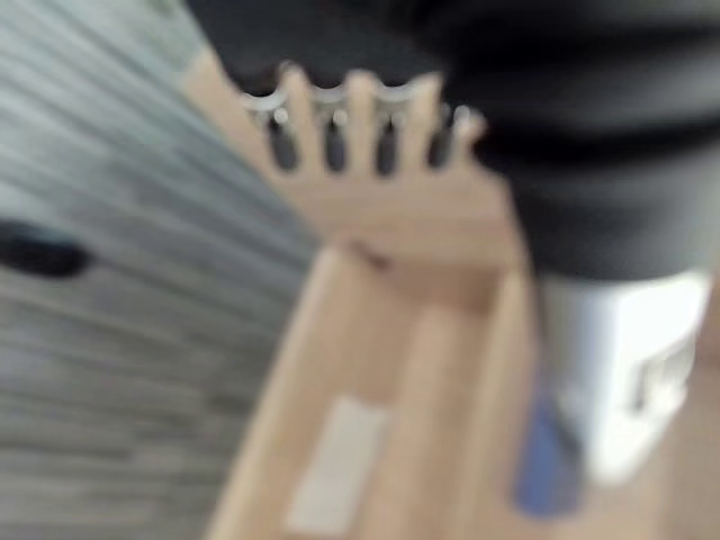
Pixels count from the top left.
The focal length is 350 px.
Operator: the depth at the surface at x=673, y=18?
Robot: Looks like 5.1 cm.
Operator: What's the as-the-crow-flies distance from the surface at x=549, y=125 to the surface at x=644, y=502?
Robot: Roughly 49.2 cm in a straight line.
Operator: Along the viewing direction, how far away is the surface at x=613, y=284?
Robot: 9.1 cm.
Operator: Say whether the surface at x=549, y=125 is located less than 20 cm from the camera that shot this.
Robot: Yes
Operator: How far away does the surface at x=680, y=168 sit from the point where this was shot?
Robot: Roughly 6.3 cm.
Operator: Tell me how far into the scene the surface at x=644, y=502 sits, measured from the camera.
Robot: 38.5 cm from the camera.
